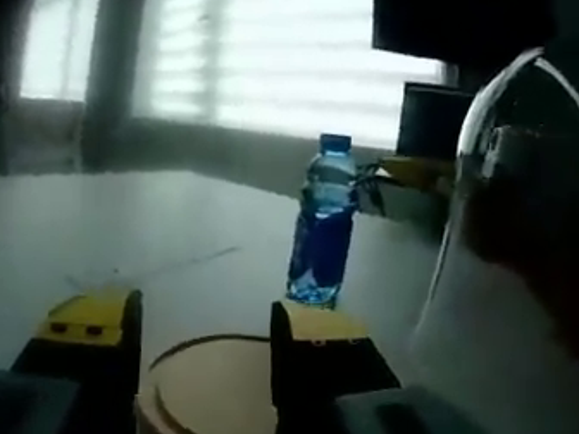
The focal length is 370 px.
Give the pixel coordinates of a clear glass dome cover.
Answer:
[522, 207]

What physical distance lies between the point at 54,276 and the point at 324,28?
142.0 centimetres

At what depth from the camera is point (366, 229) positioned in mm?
868

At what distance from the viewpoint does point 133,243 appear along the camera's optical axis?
0.58m

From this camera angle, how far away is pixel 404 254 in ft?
2.31

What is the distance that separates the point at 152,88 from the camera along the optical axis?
1.97 metres

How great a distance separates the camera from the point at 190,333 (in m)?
0.36

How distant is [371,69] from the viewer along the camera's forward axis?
135.4 cm

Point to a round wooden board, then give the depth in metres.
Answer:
[211,396], 0.254 metres

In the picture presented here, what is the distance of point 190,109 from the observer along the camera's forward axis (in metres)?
1.84

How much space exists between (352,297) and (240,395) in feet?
0.88

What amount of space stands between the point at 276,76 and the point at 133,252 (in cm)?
125.3

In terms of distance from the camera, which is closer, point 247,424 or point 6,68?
point 247,424

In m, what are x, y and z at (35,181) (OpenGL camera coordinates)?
(-0.689, 0.070, -0.820)

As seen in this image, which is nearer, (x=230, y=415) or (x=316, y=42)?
(x=230, y=415)

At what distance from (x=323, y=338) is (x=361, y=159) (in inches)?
55.61

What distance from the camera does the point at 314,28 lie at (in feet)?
4.70

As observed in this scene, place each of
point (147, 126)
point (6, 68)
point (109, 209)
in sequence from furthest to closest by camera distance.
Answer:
point (6, 68) → point (147, 126) → point (109, 209)

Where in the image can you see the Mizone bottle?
(319,224)

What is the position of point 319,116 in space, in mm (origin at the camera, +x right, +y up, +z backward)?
(134, 421, -1505)
